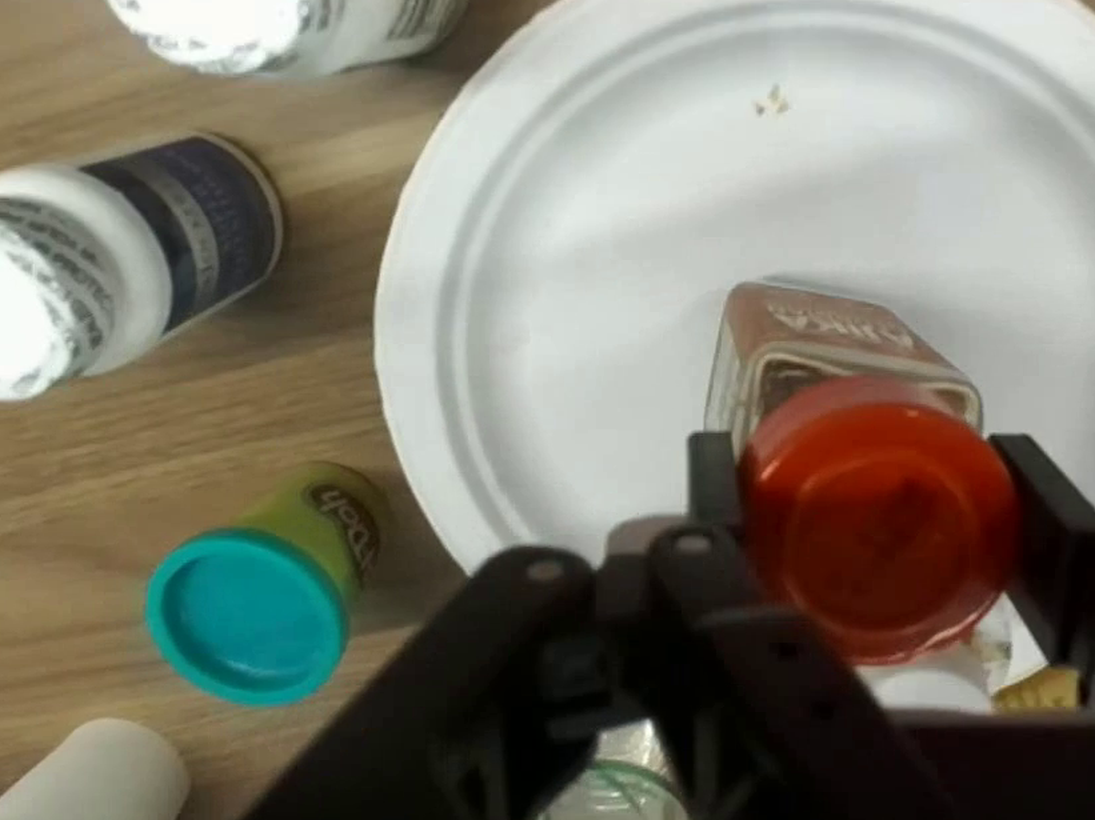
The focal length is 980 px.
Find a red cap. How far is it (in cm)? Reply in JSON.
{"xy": [874, 479], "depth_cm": 14.6}
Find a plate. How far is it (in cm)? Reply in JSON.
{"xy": [820, 106], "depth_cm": 24.1}
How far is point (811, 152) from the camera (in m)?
0.245
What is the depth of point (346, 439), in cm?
28.8
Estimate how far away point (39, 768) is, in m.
0.316
